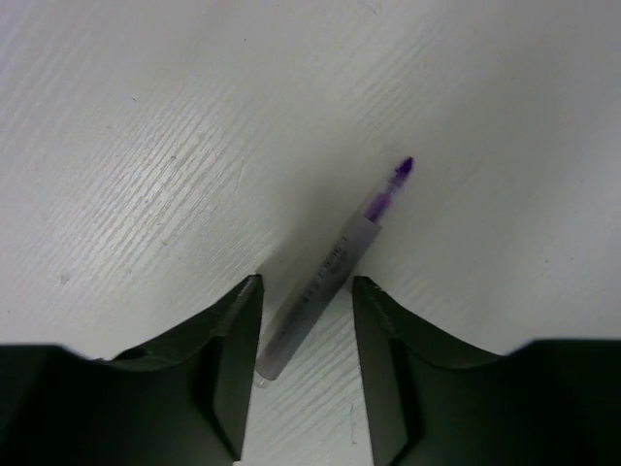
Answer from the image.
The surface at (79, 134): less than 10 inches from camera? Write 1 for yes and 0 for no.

1

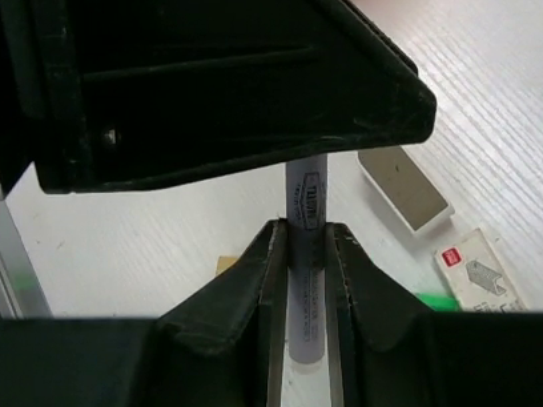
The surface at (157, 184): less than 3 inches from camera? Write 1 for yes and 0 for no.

0

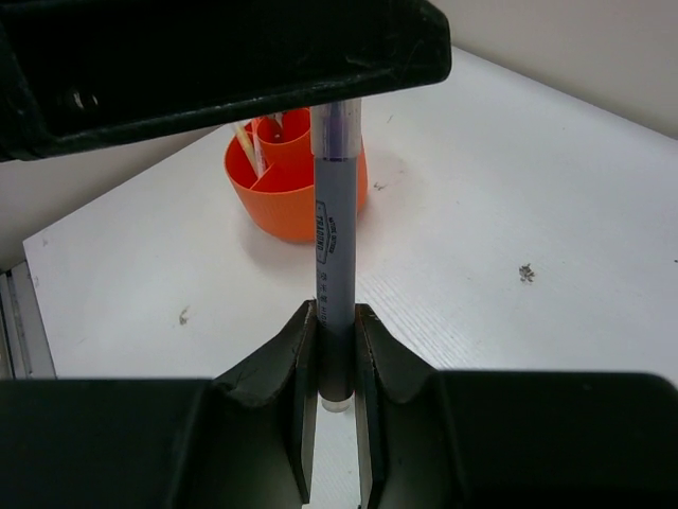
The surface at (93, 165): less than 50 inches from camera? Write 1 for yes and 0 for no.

1

